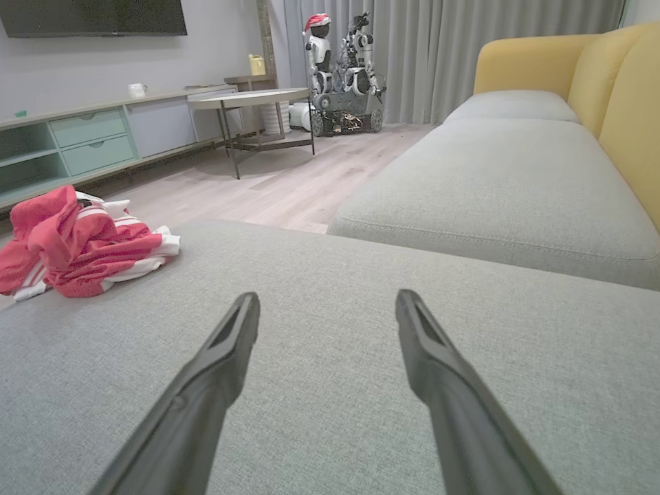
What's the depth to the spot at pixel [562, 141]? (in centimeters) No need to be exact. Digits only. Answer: 98
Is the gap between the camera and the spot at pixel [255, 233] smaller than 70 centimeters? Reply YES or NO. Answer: YES
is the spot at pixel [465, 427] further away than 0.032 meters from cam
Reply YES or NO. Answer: YES
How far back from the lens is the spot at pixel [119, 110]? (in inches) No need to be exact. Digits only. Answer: 80
